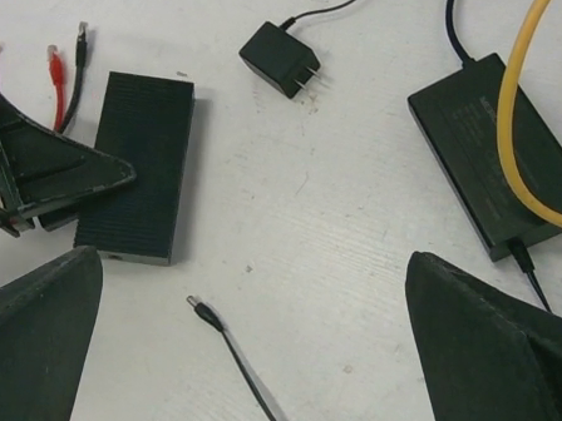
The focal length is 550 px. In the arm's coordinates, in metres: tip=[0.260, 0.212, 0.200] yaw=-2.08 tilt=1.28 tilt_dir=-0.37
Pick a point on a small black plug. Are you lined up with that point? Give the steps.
Small black plug: at (280, 59)
Going straight down, the gripper lands at: (397, 340)
Error right in the picture: about -0.061 m
Error up in the picture: about 0.197 m
Picture right, in the arm's axes = (cos(yaw), sin(yaw)) = (cos(-2.08), sin(-2.08)) = (-0.487, -0.873)
Picture up, in the arm's axes = (-sin(yaw), cos(yaw)) = (0.873, -0.487)
Move = error right * picture right + error up * picture up = -0.061 * (-0.487, -0.873) + 0.197 * (0.873, -0.487) = (0.202, -0.043) m
New position = tip + move = (0.260, 0.212) + (0.202, -0.043) = (0.462, 0.169) m
Length of the move = sqrt(0.202^2 + (-0.043)^2) = 0.207 m
Lined up (within 0.02 m)? 0.207 >= 0.02, so no
